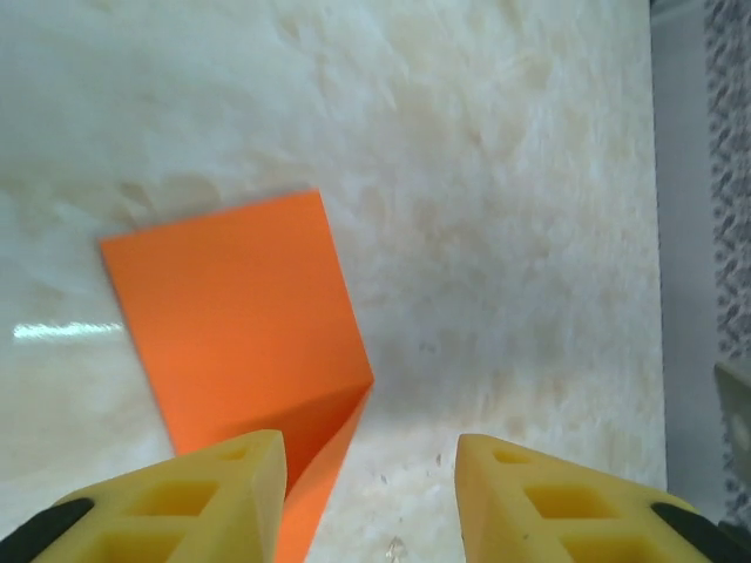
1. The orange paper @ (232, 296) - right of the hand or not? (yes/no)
no
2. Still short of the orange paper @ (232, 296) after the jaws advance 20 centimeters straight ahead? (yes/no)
no
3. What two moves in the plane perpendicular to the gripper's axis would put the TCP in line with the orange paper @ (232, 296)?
6.0 centimeters to the left, then 2.0 centimeters down
